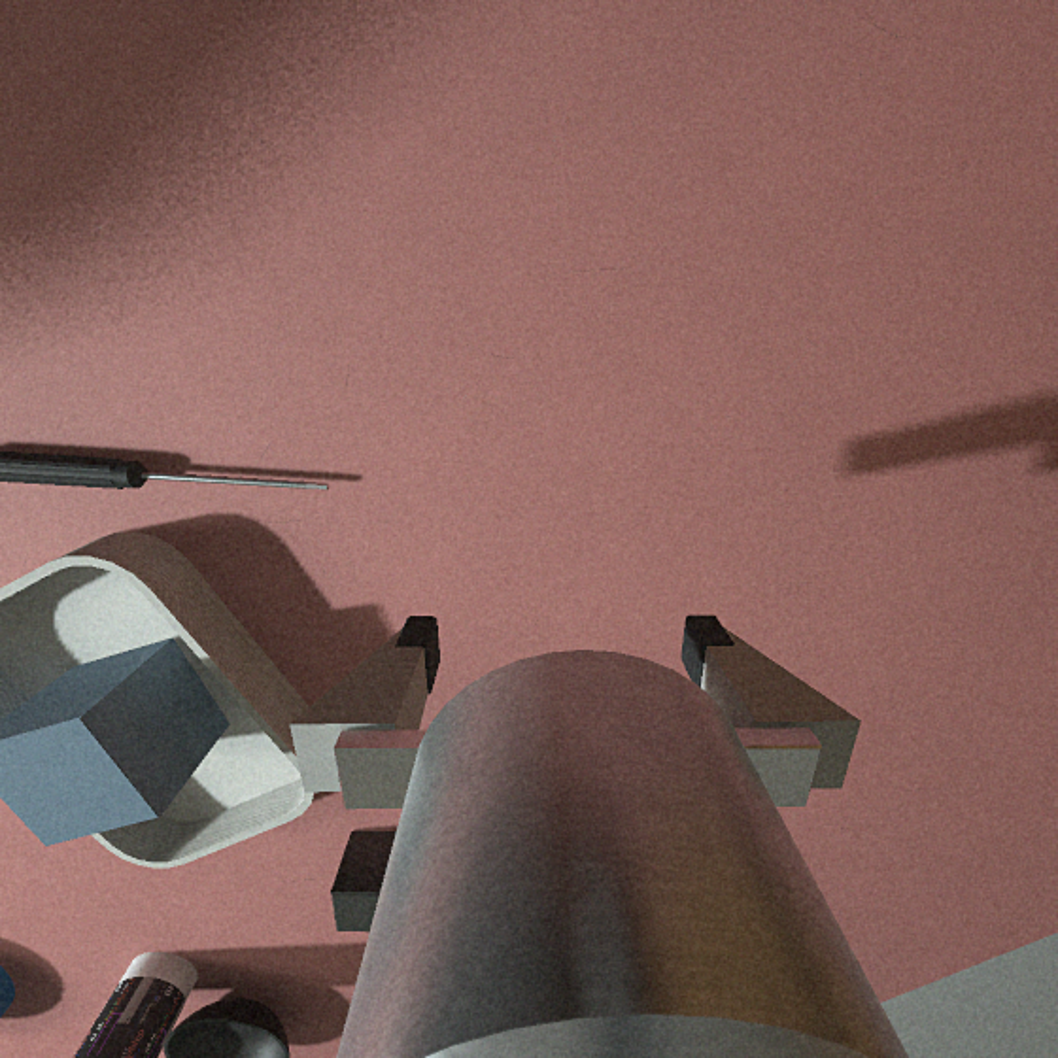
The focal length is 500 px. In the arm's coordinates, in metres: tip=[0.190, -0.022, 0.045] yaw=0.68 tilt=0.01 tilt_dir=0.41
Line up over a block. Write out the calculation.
Block: at (106, 743)
Going straight down, the gripper lands at: (545, 525)
Offset right in the image ≈ -0.192 m
Offset up in the image ≈ -0.075 m
Image right, in the arm's axes = (cos(yaw), sin(yaw)) = (cos(0.68), sin(0.68)) = (0.778, 0.629)
Image up, in the arm's axes = (-sin(yaw), cos(yaw)) = (-0.629, 0.778)
Move = offset right × image right + offset up × image up = -0.192 × (0.778, 0.629) + (-0.075) × (-0.629, 0.778) = (-0.102, -0.179) m
New position = tip + move = (0.190, -0.022) + (-0.102, -0.179) = (0.088, -0.201) m
Length of the move = √((-0.102)² + (-0.179)²) = 0.206 m
Lined up before moving (within 0.02 m)? 0.206 ≥ 0.02, so no
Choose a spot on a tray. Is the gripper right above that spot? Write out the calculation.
Tray: at (123, 622)
Going straight down, the gripper lands at: (545, 525)
Offset right in the image ≈ -0.220 m
Offset up in the image ≈ -0.051 m
Image right, in the arm's axes = (cos(yaw), sin(yaw)) = (cos(0.68), sin(0.68)) = (0.778, 0.629)
Image up, in the arm's axes = (-sin(yaw), cos(yaw)) = (-0.629, 0.778)
Move = offset right × image right + offset up × image up = -0.220 × (0.778, 0.629) + (-0.051) × (-0.629, 0.778) = (-0.139, -0.178) m
New position = tip + move = (0.190, -0.022) + (-0.139, -0.178) = (0.051, -0.200) m
Length of the move = √((-0.139)² + (-0.178)²) = 0.226 m
Lined up (within 0.02 m)? 0.226 ≥ 0.02, so no
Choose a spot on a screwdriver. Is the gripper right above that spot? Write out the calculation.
Screwdriver: at (110, 473)
Going straight down, the gripper lands at: (545, 525)
Offset right in the image ≈ -0.195 m
Offset up in the image ≈ 0.031 m
Image right, in the arm's axes = (cos(yaw), sin(yaw)) = (cos(0.68), sin(0.68)) = (0.778, 0.629)
Image up, in the arm's axes = (-sin(yaw), cos(yaw)) = (-0.629, 0.778)
Move = offset right × image right + offset up × image up = -0.195 × (0.778, 0.629) + 0.031 × (-0.629, 0.778) = (-0.171, -0.099) m
New position = tip + move = (0.190, -0.022) + (-0.171, -0.099) = (0.019, -0.121) m
Length of the move = √((-0.171)² + (-0.099)²) = 0.198 m
Lined up (within 0.02 m)? 0.198 ≥ 0.02, so no
